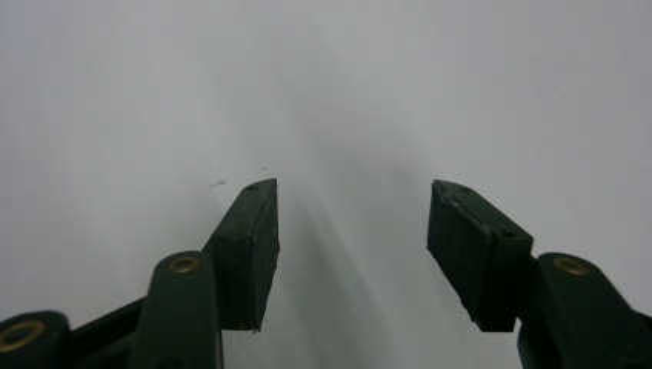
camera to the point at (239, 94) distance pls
About 0.144 metres.
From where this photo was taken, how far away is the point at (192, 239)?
The point at (192, 239) sits about 0.126 metres away.
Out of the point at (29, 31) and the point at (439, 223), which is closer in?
The point at (439, 223) is closer.
